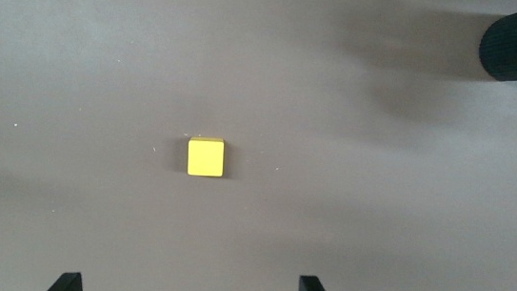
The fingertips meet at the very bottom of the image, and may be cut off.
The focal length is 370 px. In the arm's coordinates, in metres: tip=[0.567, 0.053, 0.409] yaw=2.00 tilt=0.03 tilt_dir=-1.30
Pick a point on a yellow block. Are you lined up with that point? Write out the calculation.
Yellow block: pixel (207, 151)
Where the gripper would land: (215, 163)
Error right in the picture ≈ -0.012 m
Error up in the picture ≈ 0.017 m
Picture right, in the arm's axes = (cos(yaw), sin(yaw)) = (cos(2.00), sin(2.00)) = (-0.416, 0.909)
Picture up, in the arm's axes = (-sin(yaw), cos(yaw)) = (-0.909, -0.416)
Move = error right · picture right + error up · picture up = -0.012 · (-0.416, 0.909) + 0.017 · (-0.909, -0.416) = (-0.010, -0.018) m
New position = tip + move = (0.567, 0.053) + (-0.010, -0.018) = (0.557, 0.035) m
Distance to move = √((-0.010)² + (-0.018)²) = 0.021 m
Lined up (within 0.02 m)? 0.021 ≥ 0.02, so no
